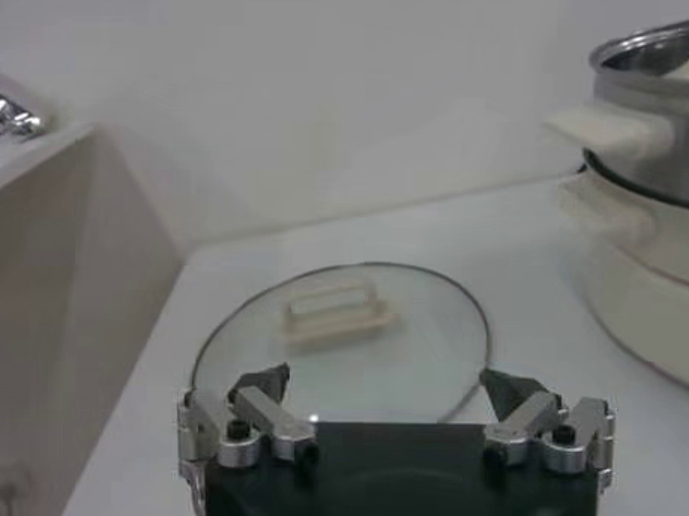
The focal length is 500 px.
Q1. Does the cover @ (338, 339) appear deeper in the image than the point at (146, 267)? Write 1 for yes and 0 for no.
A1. 0

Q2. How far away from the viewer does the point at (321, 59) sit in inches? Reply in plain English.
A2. The point at (321, 59) has a depth from the camera of 24.5 inches.

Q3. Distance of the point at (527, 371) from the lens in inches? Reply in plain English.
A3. The camera sees the point at (527, 371) at a depth of 15.6 inches.

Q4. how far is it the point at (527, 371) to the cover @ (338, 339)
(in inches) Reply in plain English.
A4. As the crow flies, the point at (527, 371) to the cover @ (338, 339) is 6.9 inches.

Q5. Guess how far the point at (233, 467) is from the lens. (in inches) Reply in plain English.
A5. The point at (233, 467) appears at a camera distance of 5.7 inches.

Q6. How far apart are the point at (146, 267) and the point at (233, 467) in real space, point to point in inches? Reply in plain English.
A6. distance from the point at (146, 267) to the point at (233, 467) is roughly 26.2 inches

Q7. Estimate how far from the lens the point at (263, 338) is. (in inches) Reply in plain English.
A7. Measured from the camera, the point at (263, 338) is 19.8 inches away.

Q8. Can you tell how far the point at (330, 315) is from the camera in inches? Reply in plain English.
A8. Measured from the camera, the point at (330, 315) is 18.1 inches away.

